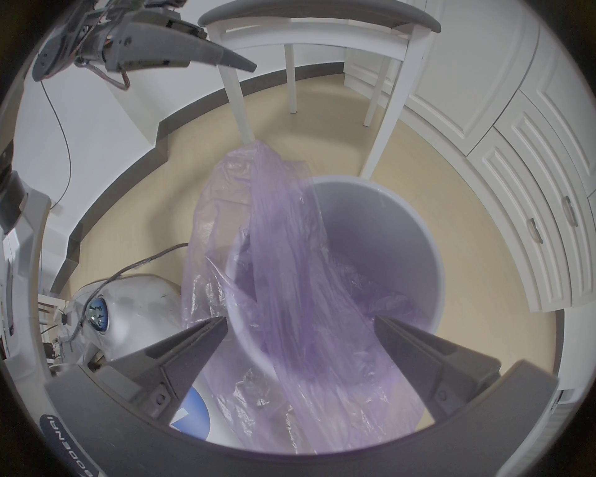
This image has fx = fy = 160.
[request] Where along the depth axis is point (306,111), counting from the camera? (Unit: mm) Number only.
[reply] 615
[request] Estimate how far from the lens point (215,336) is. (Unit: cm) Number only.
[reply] 7.6
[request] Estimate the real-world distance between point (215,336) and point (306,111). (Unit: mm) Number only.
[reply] 836
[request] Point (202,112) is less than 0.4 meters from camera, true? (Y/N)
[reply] N
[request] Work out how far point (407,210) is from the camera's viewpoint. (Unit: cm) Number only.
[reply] 16.2
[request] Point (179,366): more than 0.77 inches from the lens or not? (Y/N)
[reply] Y
